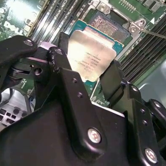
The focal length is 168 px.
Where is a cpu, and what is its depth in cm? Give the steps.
Location: (92, 58)
Opposite edges: (68, 42), (108, 65)
Apparent size = sqrt((108 - 68)^2 + (65 - 42)^2) = 46 px
True size: about 4.2 cm
Distance = focal length * true size / apparent size = 168 * 4.2 / 46 = 15.3 cm
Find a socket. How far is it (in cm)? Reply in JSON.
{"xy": [111, 26], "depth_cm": 20.5}
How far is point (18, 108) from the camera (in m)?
0.310
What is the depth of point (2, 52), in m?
0.085
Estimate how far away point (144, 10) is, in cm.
19.7
